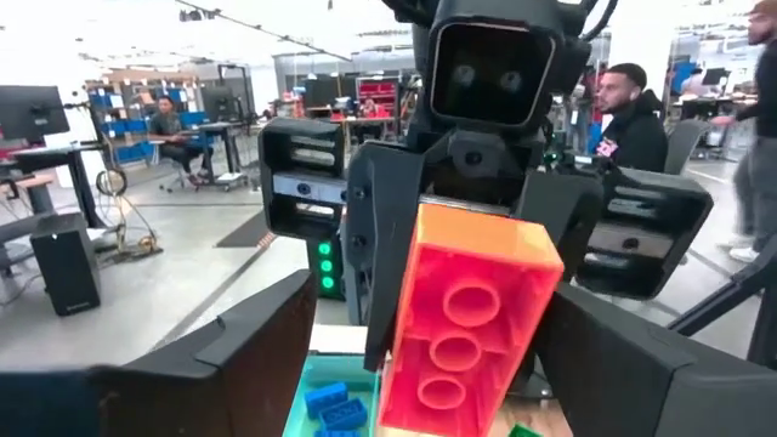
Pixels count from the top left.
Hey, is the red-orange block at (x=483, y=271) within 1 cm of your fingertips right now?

no

